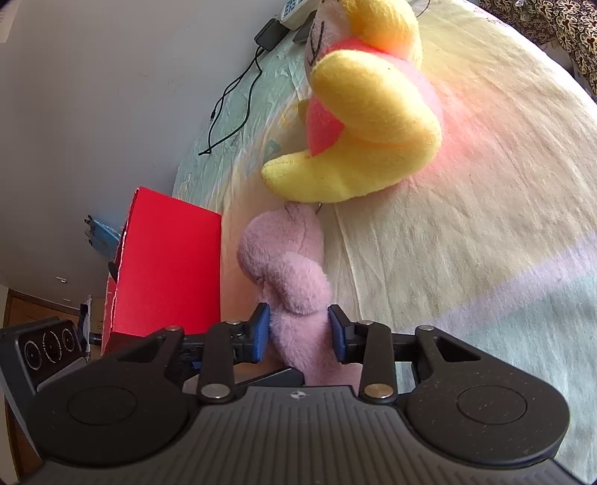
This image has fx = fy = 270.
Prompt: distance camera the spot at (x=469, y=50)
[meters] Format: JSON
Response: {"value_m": 0.14}

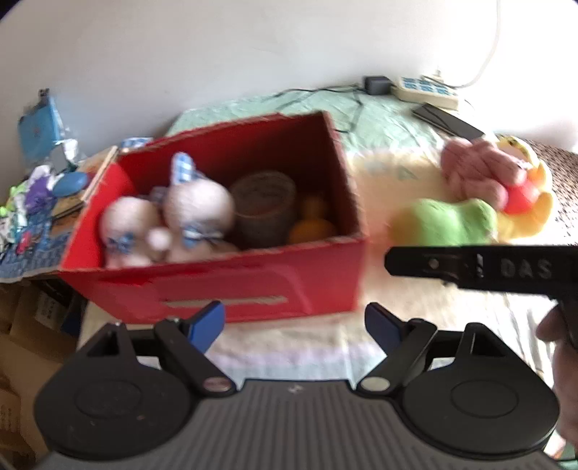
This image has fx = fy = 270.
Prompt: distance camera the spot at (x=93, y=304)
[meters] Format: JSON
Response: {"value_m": 0.31}

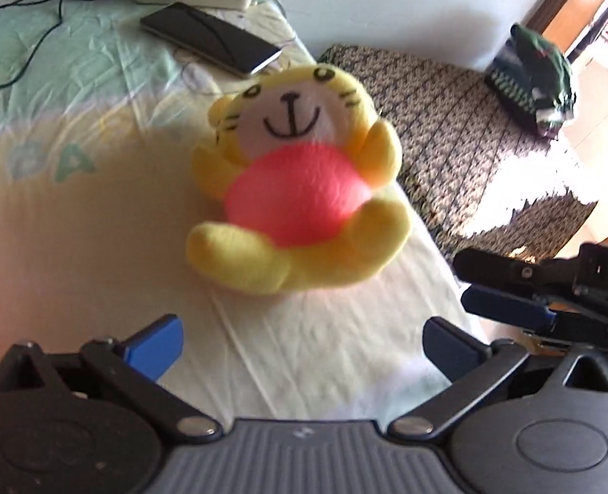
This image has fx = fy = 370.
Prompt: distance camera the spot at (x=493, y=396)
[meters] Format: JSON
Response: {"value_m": 0.07}

